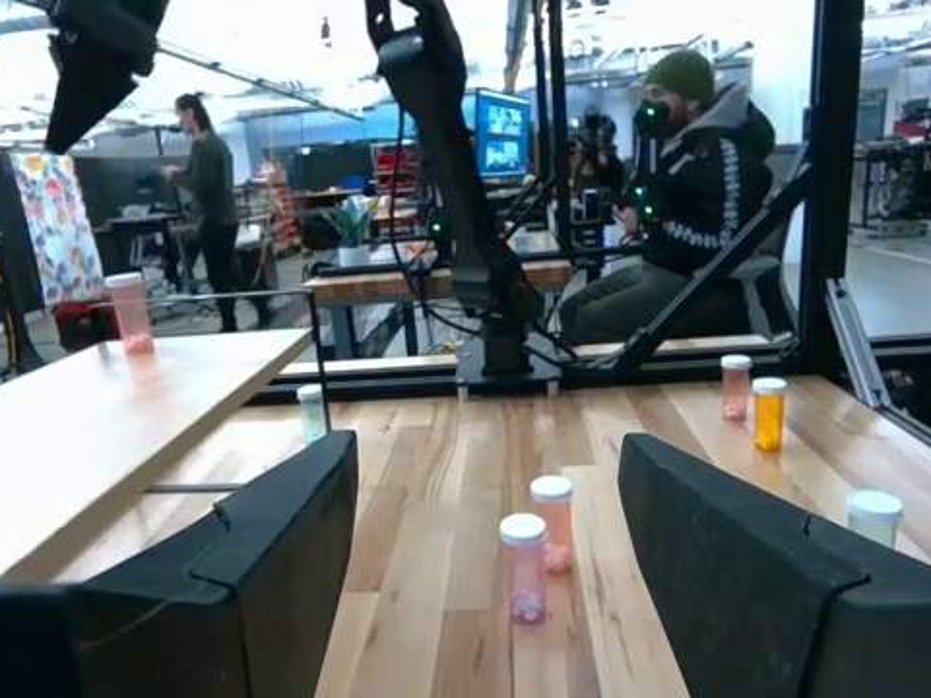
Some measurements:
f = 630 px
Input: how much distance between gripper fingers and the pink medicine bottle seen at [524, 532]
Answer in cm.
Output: The gap is 26.4 centimetres.
